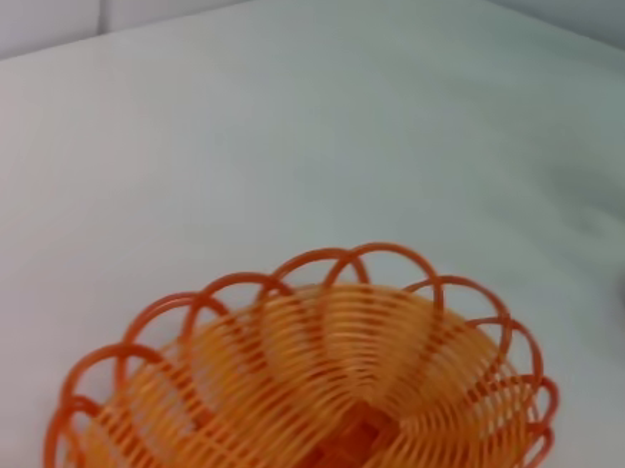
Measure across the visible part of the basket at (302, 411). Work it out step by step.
Physical size ≈ 15.6 cm
Edges: (65, 381), (552, 381)
Apparent size = 552 − 65 = 487 px
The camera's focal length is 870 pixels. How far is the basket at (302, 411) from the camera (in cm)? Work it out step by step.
Distance = focal length × physical size ÷ apparent size = 870 × 15.6 ÷ 487 = 27.9 cm
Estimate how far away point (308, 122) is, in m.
0.511
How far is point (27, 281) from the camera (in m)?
0.332
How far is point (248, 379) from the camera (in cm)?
29.5
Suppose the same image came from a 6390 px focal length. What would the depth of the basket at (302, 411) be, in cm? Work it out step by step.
Distance = focal length × physical size ÷ apparent size = 6390 × 15.6 ÷ 487 = 204.7 cm
